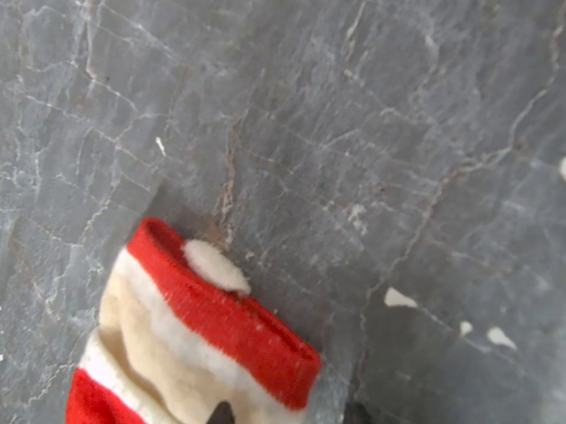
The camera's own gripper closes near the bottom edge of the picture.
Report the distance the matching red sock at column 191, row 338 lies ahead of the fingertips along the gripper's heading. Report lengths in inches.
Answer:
0.5 in.
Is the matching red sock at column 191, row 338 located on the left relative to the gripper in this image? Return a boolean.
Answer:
True
